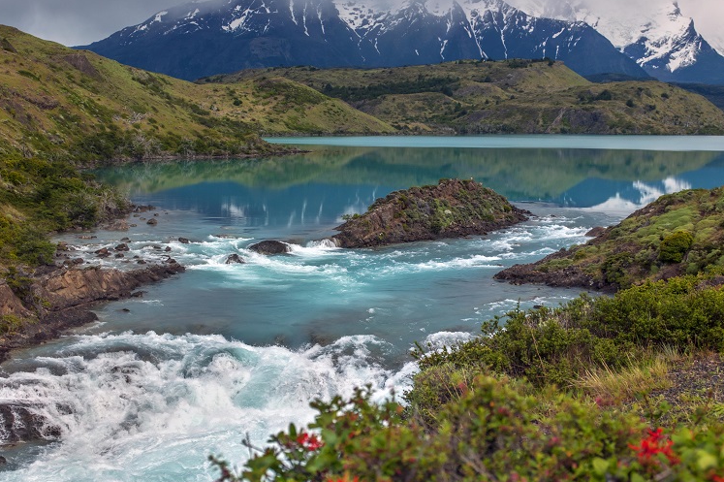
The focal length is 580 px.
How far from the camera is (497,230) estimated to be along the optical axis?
50.7 metres

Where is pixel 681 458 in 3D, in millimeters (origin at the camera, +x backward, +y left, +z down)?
(-4712, -2559, 1738)

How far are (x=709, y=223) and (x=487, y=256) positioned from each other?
13.7m

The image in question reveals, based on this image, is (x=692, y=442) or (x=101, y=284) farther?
(x=101, y=284)

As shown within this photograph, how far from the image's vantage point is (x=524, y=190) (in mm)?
77658

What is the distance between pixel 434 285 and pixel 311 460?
27922mm

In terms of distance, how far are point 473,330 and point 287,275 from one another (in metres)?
14.0

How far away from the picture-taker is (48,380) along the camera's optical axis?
19.4m

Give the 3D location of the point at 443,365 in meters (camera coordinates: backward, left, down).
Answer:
(-15.79, -2.20, 3.36)

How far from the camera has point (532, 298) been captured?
30.2 metres

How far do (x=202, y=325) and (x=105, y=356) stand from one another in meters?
5.02

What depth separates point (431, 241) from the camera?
1820 inches

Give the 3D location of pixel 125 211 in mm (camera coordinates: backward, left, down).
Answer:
(-55291, 22780, -2800)

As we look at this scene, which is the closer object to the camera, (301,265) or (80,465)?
(80,465)

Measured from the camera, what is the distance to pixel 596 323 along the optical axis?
1757 cm

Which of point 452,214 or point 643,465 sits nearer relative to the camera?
point 643,465

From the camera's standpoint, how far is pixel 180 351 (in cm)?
2253

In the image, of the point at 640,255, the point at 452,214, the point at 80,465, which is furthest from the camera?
the point at 452,214

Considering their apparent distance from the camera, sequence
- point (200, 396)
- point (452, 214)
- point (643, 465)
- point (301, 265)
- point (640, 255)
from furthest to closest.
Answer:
point (452, 214)
point (301, 265)
point (640, 255)
point (200, 396)
point (643, 465)

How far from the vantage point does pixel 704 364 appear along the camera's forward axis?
1336cm

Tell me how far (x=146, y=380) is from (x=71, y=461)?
433 centimetres

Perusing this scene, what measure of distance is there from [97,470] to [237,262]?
77.0ft

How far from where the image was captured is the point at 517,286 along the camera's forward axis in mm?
32756
